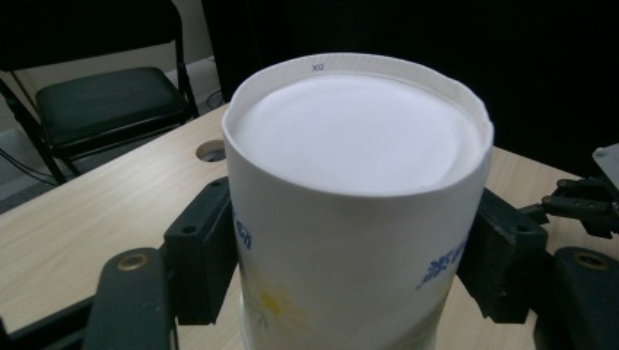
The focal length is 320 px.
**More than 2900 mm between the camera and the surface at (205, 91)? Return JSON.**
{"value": false}

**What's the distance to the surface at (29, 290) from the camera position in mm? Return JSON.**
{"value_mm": 269}

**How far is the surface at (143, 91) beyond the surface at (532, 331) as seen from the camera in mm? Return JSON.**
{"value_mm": 767}

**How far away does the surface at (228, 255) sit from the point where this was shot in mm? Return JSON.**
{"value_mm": 82}

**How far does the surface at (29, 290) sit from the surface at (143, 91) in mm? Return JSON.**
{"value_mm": 888}

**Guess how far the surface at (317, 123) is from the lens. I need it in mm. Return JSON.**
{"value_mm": 72}

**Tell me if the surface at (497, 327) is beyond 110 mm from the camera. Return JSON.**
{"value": true}

